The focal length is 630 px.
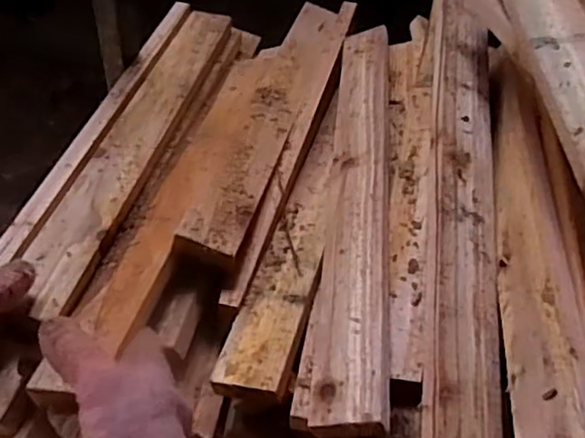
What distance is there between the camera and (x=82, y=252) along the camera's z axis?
0.492 metres

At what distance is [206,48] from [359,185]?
0.947ft

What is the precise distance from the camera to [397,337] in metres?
0.478

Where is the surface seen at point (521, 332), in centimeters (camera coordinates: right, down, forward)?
(15.9, 7.9, 44.5)

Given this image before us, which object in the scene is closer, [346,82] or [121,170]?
[121,170]

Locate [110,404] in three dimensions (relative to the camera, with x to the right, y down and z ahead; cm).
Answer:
(-9.5, 9.7, 32.9)

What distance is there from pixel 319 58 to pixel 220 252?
13.55 inches

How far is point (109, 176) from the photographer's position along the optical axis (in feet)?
1.839

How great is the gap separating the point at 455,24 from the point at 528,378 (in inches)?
15.44

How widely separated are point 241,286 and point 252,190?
0.094 m

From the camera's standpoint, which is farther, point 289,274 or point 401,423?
point 289,274

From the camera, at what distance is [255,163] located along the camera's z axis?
59.3cm

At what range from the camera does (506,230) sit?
0.518m

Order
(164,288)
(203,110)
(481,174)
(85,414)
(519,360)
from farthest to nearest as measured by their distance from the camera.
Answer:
(203,110) > (481,174) > (164,288) > (519,360) > (85,414)

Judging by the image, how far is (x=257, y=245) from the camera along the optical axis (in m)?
0.545

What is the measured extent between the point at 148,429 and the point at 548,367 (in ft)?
0.822

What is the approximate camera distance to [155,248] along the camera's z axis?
0.512 m

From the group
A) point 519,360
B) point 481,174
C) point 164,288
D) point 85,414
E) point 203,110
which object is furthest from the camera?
point 203,110

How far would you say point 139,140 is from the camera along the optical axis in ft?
1.967

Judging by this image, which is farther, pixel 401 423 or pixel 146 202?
pixel 146 202

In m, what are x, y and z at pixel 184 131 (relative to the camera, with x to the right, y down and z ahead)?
(-0.114, -0.092, 0.653)

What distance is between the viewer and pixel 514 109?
0.602 metres

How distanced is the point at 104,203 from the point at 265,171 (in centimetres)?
15.0
